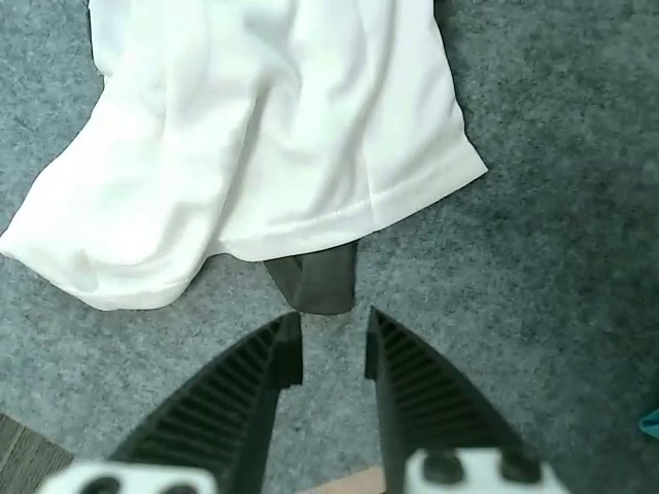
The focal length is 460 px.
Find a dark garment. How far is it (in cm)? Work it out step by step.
Position in the image: (314, 283)
Edge pixels: (311, 253), (324, 314)
Apparent span = √((324 - 311)² + (314 - 253)²) = 62 px
True span ≈ 3.3 cm
Depth = focal length × true span / apparent span = 460 × 3.3 / 62 = 24.5 cm
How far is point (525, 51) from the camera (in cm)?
23.4
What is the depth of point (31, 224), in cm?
23.0
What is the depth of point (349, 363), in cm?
25.6
